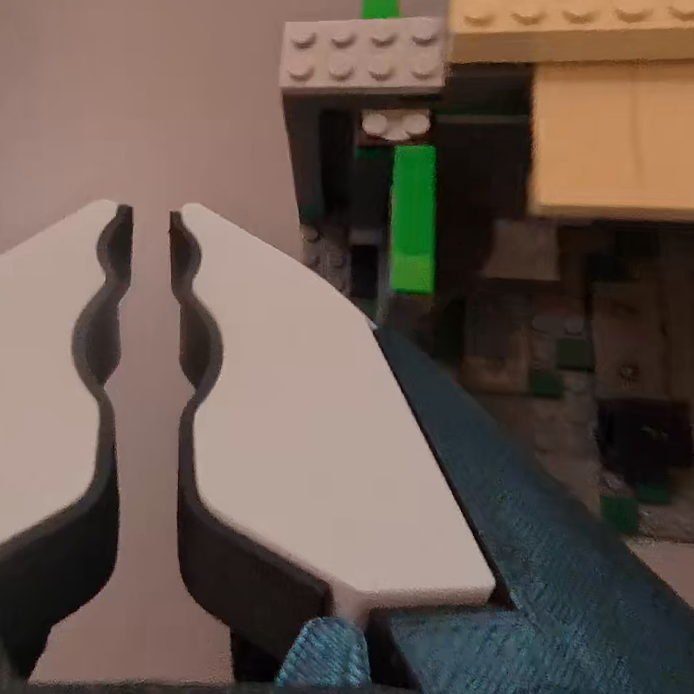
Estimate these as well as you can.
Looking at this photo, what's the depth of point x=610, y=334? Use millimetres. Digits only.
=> 220
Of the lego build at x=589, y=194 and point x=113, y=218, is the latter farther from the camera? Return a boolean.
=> false
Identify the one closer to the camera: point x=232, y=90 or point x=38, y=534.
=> point x=38, y=534
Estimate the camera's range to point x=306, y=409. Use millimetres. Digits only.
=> 85
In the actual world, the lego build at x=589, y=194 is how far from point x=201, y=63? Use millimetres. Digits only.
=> 152
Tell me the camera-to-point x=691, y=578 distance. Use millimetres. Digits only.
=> 214
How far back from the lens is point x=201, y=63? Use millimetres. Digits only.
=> 234
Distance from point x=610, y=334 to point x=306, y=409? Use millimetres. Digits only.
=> 153
